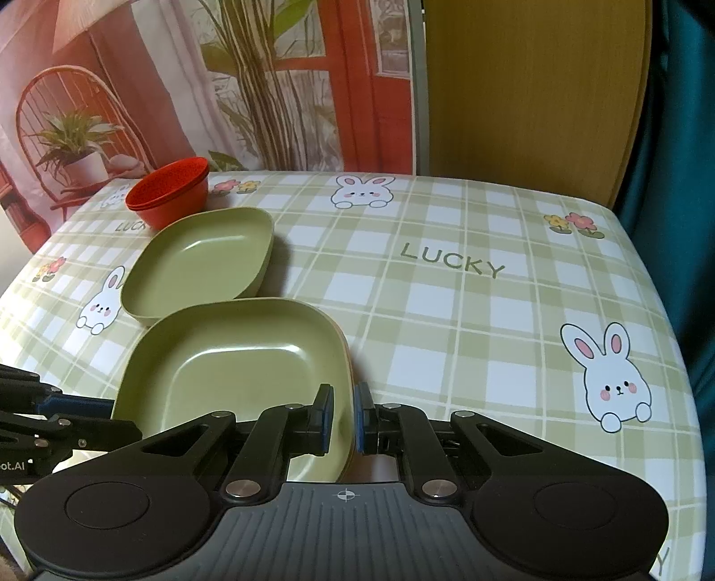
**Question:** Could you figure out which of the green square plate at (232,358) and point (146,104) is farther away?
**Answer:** point (146,104)

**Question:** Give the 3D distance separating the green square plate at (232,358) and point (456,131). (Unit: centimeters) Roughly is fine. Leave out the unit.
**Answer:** 40

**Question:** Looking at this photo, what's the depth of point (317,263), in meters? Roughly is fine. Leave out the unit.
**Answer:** 0.31

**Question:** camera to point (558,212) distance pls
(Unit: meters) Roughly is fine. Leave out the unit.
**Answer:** 0.33

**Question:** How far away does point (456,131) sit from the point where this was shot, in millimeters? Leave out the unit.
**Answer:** 389

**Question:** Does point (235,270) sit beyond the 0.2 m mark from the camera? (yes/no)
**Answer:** yes

